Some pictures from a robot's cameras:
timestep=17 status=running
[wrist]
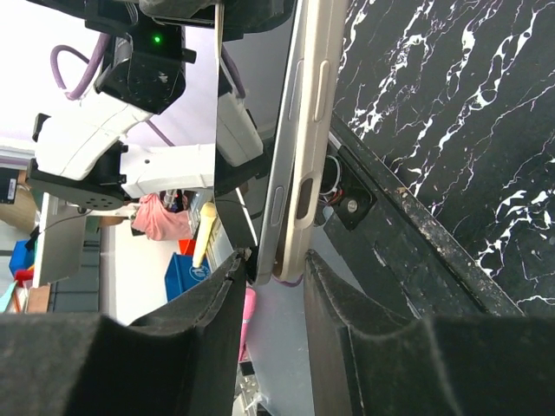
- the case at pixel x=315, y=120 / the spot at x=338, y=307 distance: 2.1 inches
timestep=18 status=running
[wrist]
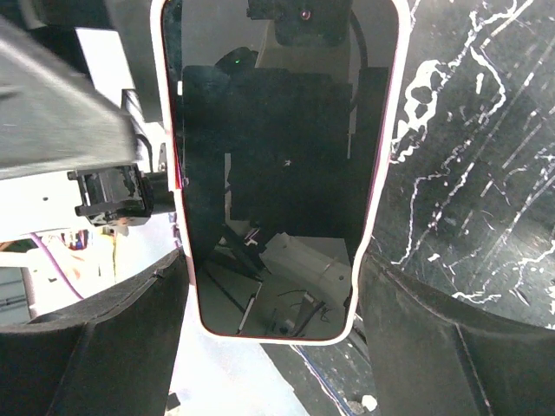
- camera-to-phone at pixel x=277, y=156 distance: 4.5 inches
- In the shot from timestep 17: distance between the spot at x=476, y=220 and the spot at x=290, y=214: 12.5 inches
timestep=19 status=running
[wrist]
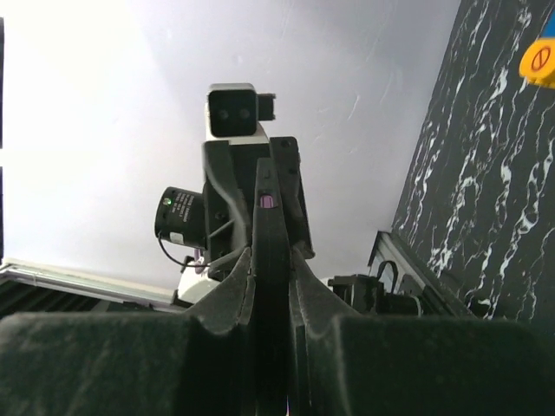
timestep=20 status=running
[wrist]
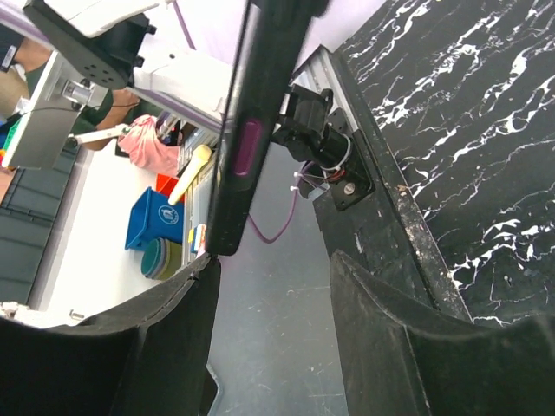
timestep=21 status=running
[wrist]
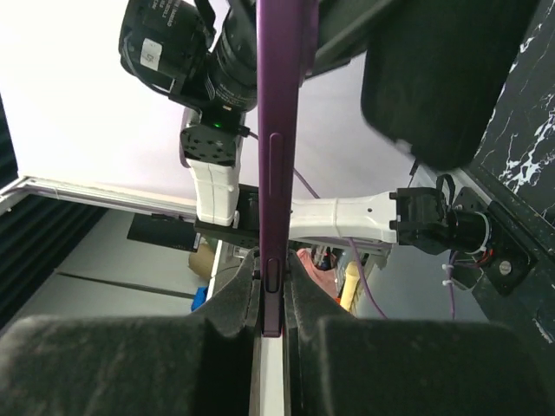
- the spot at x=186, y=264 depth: 134.5 inches
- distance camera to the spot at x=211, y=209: 19.0 inches
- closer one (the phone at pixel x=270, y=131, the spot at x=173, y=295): The phone at pixel x=270, y=131
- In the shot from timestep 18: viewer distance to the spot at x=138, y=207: 17.4 inches
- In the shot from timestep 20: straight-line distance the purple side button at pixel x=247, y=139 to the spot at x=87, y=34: 14.4 inches
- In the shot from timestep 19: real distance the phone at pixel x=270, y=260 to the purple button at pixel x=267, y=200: 1.3 inches
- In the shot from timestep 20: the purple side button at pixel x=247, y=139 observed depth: 3.6 inches
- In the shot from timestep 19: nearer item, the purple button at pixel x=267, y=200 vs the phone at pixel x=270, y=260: The phone
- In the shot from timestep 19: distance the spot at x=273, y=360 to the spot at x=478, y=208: 17.6 inches
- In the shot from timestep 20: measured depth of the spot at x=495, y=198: 14.2 inches
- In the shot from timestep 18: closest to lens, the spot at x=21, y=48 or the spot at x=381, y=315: The spot at x=21, y=48
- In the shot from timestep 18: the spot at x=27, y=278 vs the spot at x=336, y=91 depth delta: 95.4 inches
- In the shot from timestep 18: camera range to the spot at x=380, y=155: 4.4 inches
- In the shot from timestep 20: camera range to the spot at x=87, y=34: 13.9 inches
